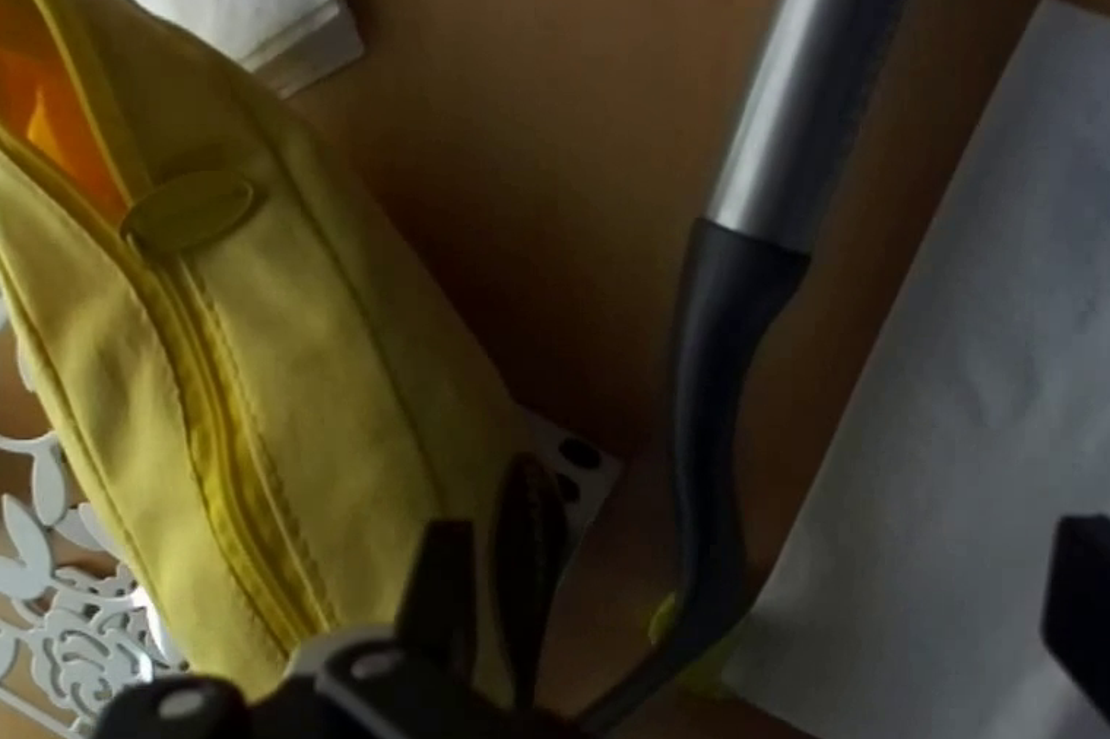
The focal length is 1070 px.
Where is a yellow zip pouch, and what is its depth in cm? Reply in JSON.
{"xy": [288, 421], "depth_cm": 20.4}
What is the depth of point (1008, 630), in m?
0.231
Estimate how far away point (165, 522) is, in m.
0.213
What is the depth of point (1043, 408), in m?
0.222
